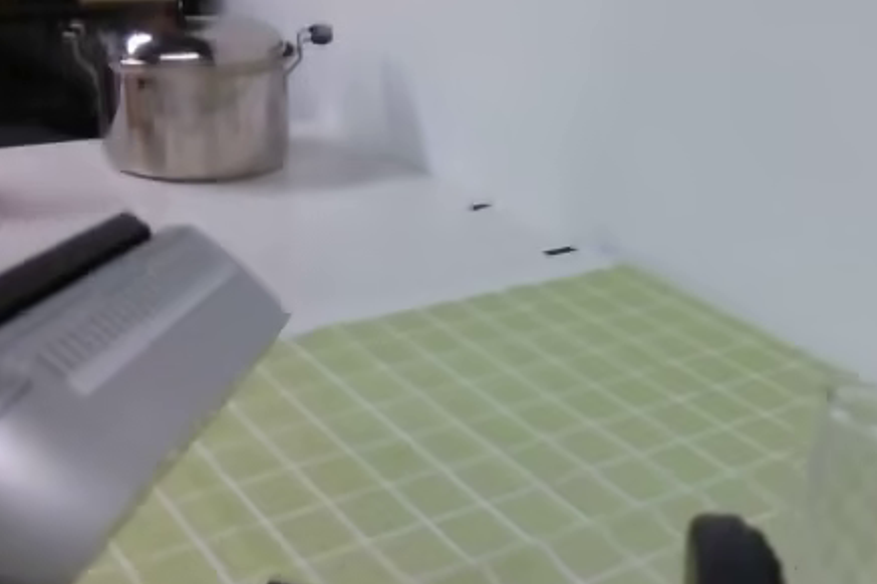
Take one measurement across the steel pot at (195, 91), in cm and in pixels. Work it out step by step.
Real size ≈ 18.4 cm
Edge pixels: (218, 15), (218, 179)
Size in pixels = 179 - 15 = 164 px
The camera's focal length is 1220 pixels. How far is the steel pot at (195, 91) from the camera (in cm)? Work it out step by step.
Depth = focal length · real size / size in pixels = 1220 · 18.4 / 164 = 136.9 cm
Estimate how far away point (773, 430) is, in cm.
82.1
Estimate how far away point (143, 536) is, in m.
0.657
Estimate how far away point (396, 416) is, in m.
0.803
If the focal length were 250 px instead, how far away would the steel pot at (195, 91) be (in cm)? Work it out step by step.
Depth = focal length · real size / size in pixels = 250 · 18.4 / 164 = 28.0 cm
